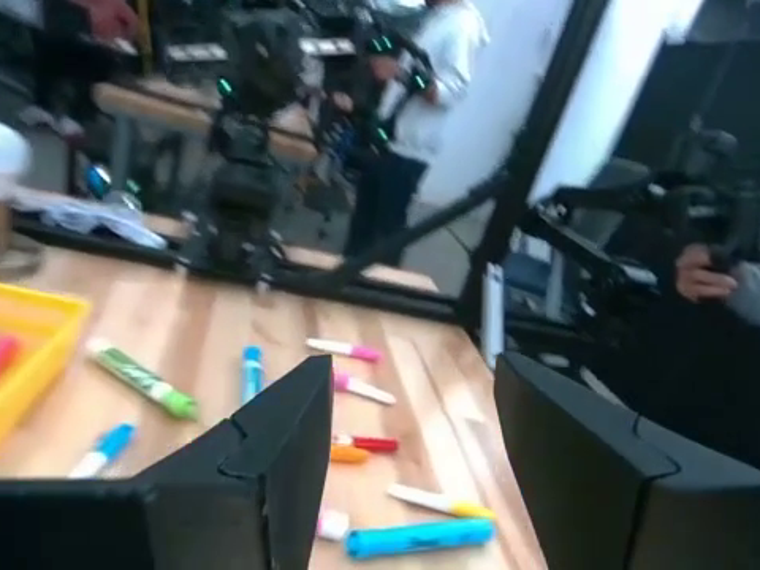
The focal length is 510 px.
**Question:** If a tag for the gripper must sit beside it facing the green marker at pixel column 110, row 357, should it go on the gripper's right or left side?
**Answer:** Left

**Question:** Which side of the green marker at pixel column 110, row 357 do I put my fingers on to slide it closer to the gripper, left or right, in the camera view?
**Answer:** Left

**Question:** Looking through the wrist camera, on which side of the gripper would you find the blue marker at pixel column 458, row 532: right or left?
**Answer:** Right

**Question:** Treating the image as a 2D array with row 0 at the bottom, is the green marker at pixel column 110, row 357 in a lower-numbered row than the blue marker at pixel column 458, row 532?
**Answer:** No

